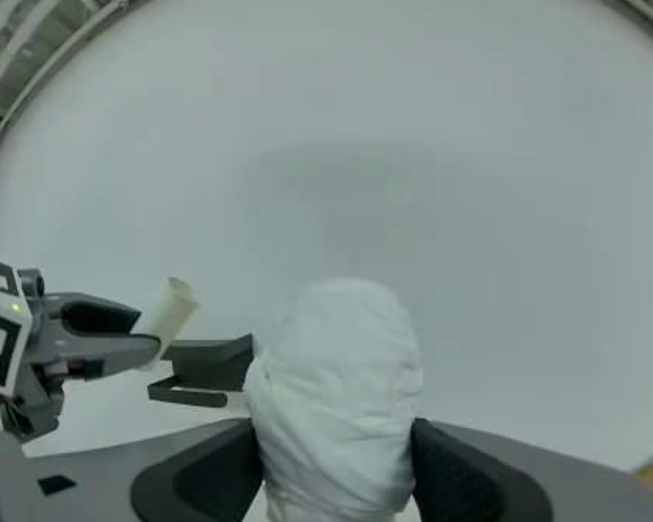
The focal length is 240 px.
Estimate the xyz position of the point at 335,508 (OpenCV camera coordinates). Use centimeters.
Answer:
(0.3, 8.5, 5.5)

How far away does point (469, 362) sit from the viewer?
292mm

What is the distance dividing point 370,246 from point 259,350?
22.9cm

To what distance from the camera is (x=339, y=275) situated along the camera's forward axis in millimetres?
335

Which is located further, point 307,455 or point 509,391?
point 509,391

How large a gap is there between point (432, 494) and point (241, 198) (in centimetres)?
40.7

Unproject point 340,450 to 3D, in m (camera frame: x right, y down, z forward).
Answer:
(0.004, 0.062, 0.062)

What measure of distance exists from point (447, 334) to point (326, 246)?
216mm

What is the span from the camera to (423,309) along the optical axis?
0.313 m

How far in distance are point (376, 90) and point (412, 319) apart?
15.08 inches

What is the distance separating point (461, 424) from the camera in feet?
0.911

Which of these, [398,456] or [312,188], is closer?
[398,456]

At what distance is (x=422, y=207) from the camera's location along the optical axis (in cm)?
33.2

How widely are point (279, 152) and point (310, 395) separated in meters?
0.383

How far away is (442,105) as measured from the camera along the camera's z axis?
0.351 m

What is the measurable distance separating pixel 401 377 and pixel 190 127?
545mm

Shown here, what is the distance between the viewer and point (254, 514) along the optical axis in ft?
0.992

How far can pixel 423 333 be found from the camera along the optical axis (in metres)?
0.308

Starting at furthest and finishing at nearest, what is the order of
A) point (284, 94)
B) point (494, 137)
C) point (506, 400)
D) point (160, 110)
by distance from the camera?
1. point (160, 110)
2. point (284, 94)
3. point (494, 137)
4. point (506, 400)

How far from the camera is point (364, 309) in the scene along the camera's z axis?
0.085 m

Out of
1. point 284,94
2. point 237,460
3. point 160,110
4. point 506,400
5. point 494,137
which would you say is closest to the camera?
point 237,460

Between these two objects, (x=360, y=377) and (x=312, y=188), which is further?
(x=312, y=188)

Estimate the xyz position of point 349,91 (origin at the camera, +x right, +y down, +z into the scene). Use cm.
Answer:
(3.8, -29.4, 37.6)
